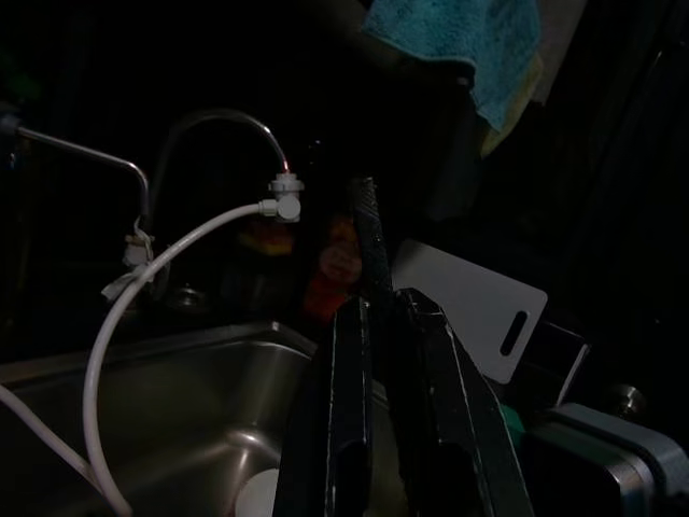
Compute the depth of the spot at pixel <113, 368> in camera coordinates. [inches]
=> About 19.4 inches.
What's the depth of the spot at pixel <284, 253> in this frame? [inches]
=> About 29.6 inches.
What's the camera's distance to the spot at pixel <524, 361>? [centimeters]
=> About 80.2 centimeters.
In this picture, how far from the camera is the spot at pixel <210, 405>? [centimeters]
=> About 64.2 centimeters.
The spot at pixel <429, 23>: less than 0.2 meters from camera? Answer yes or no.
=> No.
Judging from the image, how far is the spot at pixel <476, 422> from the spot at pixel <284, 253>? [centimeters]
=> About 69.7 centimeters.
